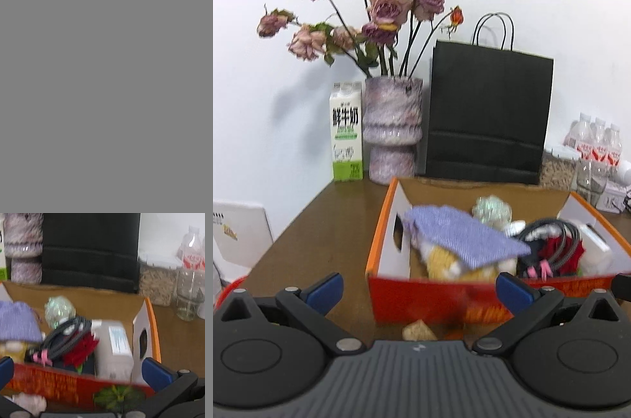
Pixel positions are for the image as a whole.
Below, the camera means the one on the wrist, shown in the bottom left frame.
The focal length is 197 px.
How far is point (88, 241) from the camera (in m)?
0.480
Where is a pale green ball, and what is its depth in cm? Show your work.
Location: (58, 310)
Opposite edges: (44, 317), (71, 302)
Apparent size = sqrt((71 - 44)^2 + (317 - 302)^2) = 31 px
Actual size ≈ 5.9 cm
Depth = focal length * actual size / apparent size = 197 * 5.9 / 31 = 37.5 cm
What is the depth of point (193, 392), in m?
0.074
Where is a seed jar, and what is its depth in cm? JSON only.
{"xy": [156, 282], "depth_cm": 47.6}
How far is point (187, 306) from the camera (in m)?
0.440
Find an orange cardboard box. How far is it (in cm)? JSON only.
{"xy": [52, 383], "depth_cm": 21.3}
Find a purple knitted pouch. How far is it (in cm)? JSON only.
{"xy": [9, 323], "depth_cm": 29.9}
